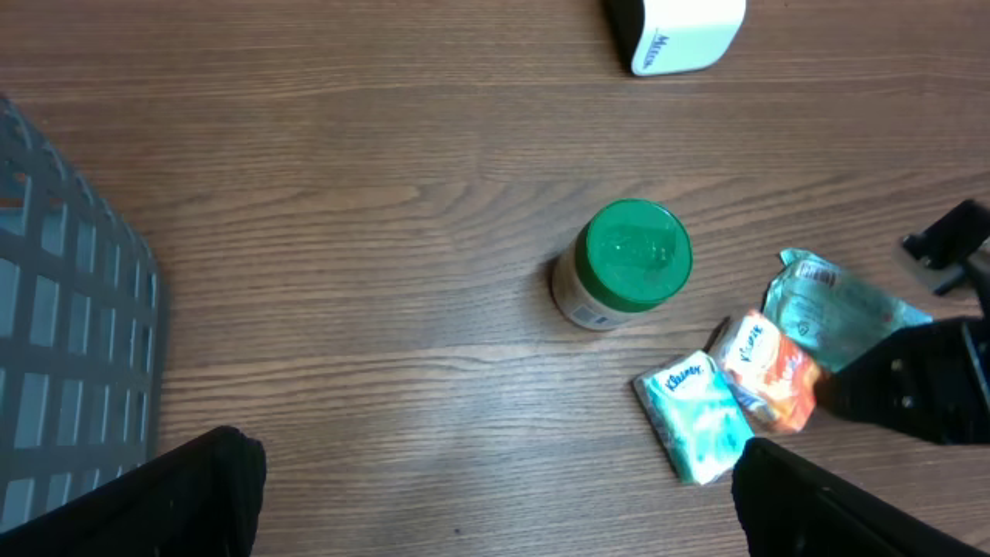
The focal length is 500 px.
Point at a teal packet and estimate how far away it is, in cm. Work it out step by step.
Pixel: (686, 395)
Edge pixels: (671, 366), (723, 471)
Size in pixels = √((723 − 671)² + (471 − 366)²) = 117 px
True size ≈ 7.3 cm
Depth = focal length × true size / size in pixels = 500 × 7.3 / 117 = 31.2 cm
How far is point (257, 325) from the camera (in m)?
0.333
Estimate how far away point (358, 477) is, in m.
0.316
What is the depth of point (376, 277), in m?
0.353
